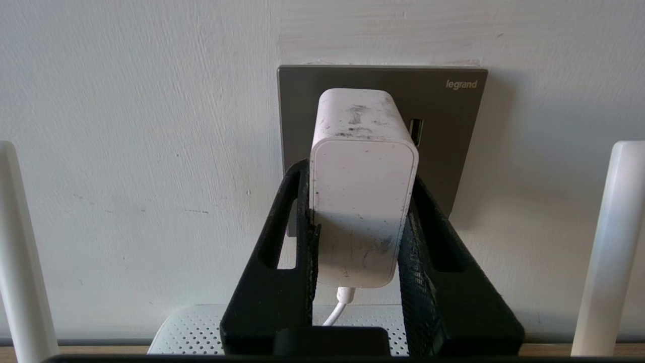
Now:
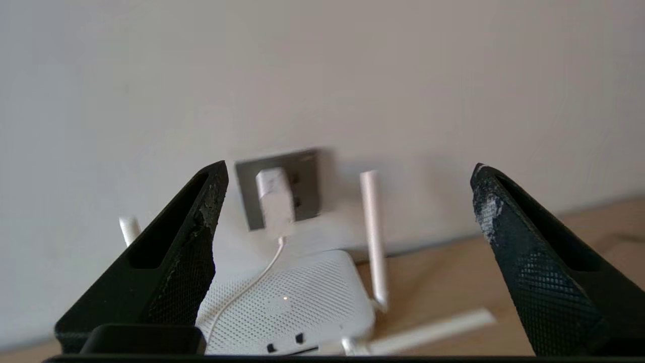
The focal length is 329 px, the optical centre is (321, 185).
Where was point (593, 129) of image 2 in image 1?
out of view
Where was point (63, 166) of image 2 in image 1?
out of view
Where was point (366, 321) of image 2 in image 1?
out of view
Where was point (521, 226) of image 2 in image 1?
on the gripper
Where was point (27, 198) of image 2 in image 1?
out of view
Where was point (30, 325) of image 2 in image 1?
out of view
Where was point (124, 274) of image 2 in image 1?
on the gripper
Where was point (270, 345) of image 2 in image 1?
out of view
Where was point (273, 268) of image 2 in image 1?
hidden
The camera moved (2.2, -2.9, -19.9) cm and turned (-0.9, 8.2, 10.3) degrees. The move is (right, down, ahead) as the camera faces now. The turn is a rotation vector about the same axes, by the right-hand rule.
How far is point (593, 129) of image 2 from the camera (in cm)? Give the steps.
In image 1: out of view, so can't triangulate
Depth ≈ 44.5 cm
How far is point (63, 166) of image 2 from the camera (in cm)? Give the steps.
In image 1: out of view, so can't triangulate
Depth ≈ 29.8 cm
